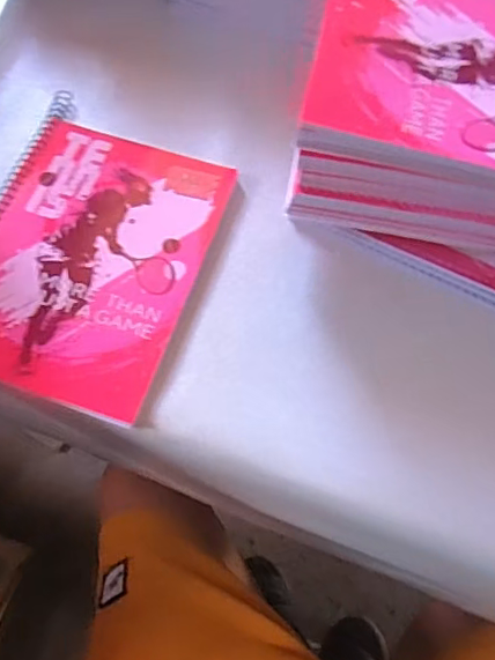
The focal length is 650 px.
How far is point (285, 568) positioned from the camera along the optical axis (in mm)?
1148

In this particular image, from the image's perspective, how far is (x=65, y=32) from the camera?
1.773 ft

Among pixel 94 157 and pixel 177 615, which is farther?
pixel 177 615

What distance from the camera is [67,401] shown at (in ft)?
1.284

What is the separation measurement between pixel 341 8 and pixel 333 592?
0.978 metres

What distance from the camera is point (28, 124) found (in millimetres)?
468

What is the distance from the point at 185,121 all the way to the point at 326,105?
0.165 metres

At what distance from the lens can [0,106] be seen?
47.4cm

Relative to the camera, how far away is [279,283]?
43.8 cm

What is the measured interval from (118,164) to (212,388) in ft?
0.590

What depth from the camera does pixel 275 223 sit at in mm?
455

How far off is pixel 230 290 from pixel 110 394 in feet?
0.345

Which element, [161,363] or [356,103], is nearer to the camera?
[356,103]

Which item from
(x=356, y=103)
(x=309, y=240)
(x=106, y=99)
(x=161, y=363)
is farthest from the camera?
(x=106, y=99)

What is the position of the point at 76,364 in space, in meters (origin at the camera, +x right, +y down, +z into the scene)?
(-0.106, 0.021, 0.397)

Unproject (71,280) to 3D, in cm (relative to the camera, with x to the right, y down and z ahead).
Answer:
(-11.6, -3.3, 42.0)

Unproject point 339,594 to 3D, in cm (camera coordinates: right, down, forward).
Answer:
(15.5, 45.2, 112.3)

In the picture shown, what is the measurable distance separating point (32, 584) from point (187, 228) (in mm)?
834

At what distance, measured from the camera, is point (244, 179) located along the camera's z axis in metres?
0.468

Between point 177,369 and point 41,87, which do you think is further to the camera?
point 41,87

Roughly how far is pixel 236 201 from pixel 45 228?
132 mm

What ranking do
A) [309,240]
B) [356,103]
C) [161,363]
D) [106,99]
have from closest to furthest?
[356,103]
[161,363]
[309,240]
[106,99]

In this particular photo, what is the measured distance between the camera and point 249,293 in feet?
1.420
